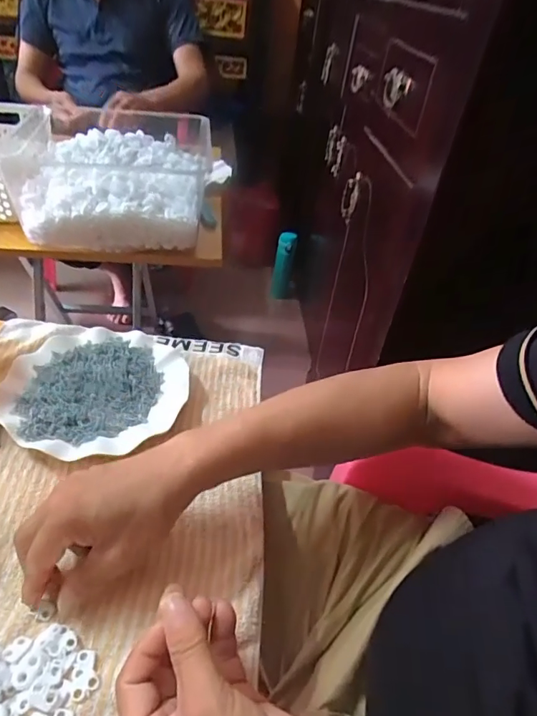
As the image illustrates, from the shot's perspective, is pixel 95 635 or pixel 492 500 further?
pixel 492 500

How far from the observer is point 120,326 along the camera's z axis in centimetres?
145.4

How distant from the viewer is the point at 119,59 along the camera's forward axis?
4.874 feet

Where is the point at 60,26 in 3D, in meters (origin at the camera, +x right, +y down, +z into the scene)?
(-0.603, -0.954, 1.360)

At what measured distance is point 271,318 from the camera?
1568mm

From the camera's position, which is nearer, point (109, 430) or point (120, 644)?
point (120, 644)

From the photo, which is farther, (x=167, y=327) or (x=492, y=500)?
(x=167, y=327)

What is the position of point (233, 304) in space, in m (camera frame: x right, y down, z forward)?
(-0.115, -0.171, 1.515)

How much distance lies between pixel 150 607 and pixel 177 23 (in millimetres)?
1507

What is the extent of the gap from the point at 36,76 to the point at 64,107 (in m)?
0.213

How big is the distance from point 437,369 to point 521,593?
0.180 m

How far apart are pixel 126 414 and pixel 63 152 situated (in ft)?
1.827

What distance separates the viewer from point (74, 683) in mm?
293

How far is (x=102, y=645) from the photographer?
0.314 meters

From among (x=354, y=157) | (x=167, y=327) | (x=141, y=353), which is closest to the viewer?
(x=141, y=353)

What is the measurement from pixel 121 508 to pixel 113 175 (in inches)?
21.77

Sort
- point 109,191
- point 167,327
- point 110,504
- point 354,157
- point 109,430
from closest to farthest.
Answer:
1. point 110,504
2. point 109,430
3. point 109,191
4. point 354,157
5. point 167,327

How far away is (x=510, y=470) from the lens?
0.509 meters

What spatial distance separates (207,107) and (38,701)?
5.162 ft

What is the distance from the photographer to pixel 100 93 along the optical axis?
134.9 centimetres

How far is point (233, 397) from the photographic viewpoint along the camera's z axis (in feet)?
1.702

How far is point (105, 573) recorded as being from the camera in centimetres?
31.9

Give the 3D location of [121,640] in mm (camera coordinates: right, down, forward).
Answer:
(-103, 197, 315)
